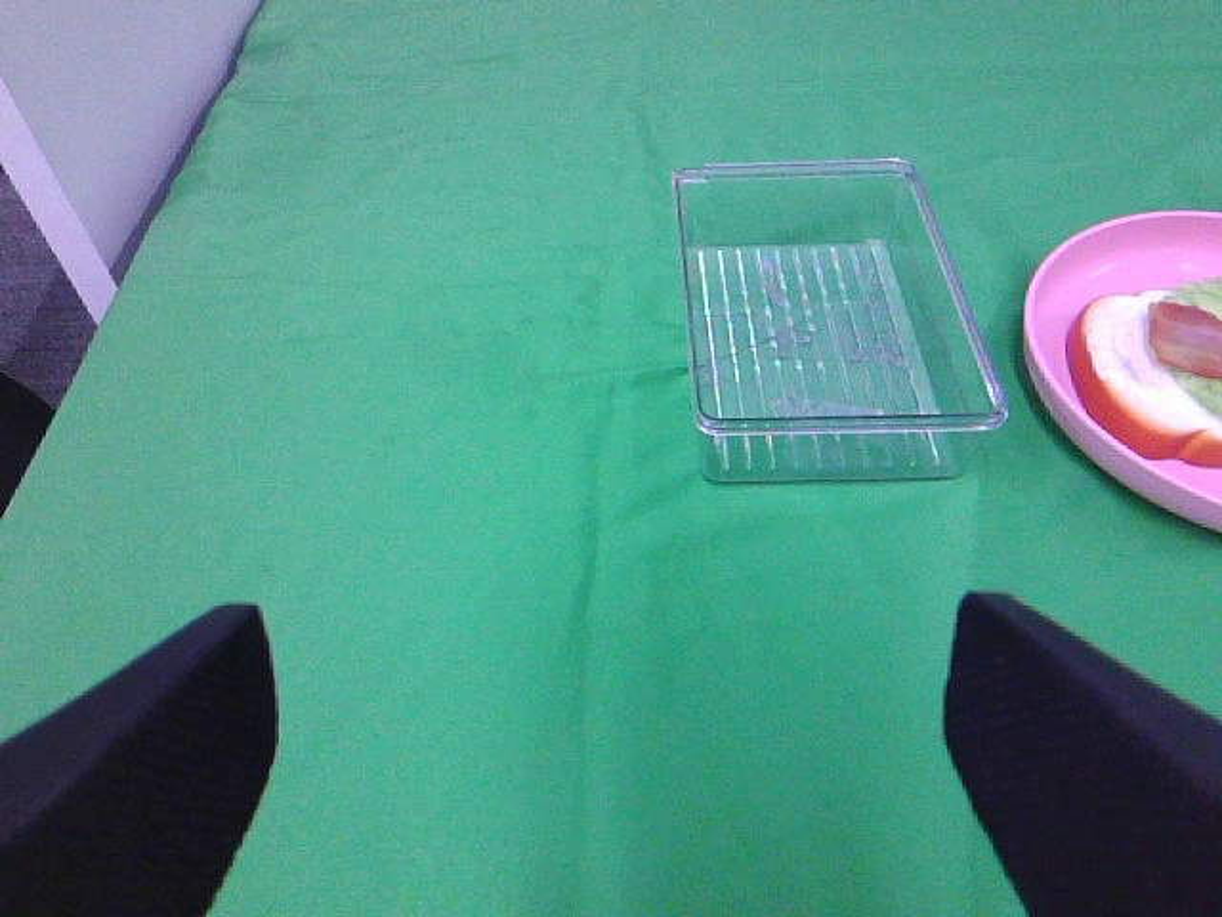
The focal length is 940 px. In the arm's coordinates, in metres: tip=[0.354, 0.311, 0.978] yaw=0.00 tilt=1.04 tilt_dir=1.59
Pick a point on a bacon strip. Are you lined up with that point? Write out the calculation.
Bacon strip: pixel (1186, 333)
Spot straight below the gripper: below the picture
Error right in the picture ≈ 0.278 m
Error up in the picture ≈ 0.266 m
Picture right, in the arm's axes = (cos(yaw), sin(yaw)) = (cos(0.00), sin(0.00)) = (1.000, 0.000)
Picture up, in the arm's axes = (-sin(yaw), cos(yaw)) = (0.000, 1.000)
Move = error right × picture right + error up × picture up = 0.278 × (1.000, 0.000) + 0.266 × (0.000, 1.000) = (0.278, 0.266) m
Goal = tip + move = (0.354, 0.311) + (0.278, 0.266) = (0.632, 0.577) m
Distance to move = √(0.278² + 0.266²) = 0.385 m
Lined up (within 0.02 m)? 0.385 ≥ 0.02, so no
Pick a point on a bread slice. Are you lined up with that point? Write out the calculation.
Bread slice: pixel (1131, 392)
Spot straight below the gripper: below the picture
Error right in the picture ≈ 0.245 m
Error up in the picture ≈ 0.237 m
Picture right, in the arm's axes = (cos(yaw), sin(yaw)) = (cos(0.00), sin(0.00)) = (1.000, 0.000)
Picture up, in the arm's axes = (-sin(yaw), cos(yaw)) = (0.000, 1.000)
Move = error right × picture right + error up × picture up = 0.245 × (1.000, 0.000) + 0.237 × (0.000, 1.000) = (0.245, 0.237) m
Goal = tip + move = (0.354, 0.311) + (0.245, 0.237) = (0.599, 0.548) m
Distance to move = √(0.245² + 0.237²) = 0.341 m
Lined up (within 0.02 m)? 0.341 ≥ 0.02, so no
